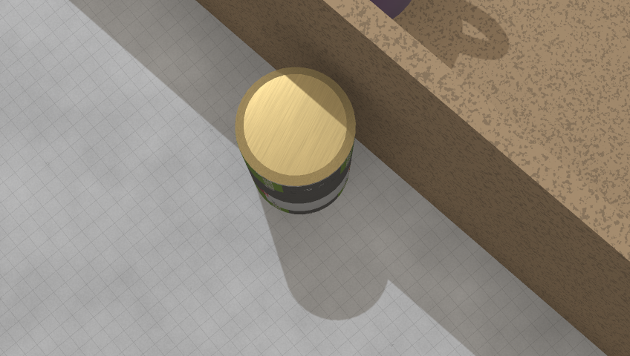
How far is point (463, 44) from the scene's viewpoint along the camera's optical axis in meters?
0.665

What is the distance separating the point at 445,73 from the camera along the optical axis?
442 mm

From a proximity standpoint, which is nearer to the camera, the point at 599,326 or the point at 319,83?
the point at 319,83

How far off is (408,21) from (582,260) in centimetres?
22.1

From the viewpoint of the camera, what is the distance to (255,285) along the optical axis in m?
0.651

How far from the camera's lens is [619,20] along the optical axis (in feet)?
2.185

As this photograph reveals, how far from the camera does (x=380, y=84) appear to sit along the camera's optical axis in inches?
19.54

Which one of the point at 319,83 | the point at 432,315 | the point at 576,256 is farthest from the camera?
the point at 432,315

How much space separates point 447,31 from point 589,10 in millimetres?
79

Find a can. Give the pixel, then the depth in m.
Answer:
(296,139), 0.526 m

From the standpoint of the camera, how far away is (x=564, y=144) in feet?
2.156

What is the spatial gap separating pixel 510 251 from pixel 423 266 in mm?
66

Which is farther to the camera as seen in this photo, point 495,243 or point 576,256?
point 495,243

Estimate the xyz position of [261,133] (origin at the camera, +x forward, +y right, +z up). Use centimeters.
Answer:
(52.6, -2.3, 1.9)

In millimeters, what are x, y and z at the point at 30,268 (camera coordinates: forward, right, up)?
(653, -153, -49)

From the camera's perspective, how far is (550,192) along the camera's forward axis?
1.429ft

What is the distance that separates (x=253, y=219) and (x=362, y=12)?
0.233m

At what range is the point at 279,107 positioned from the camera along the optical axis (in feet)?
1.731
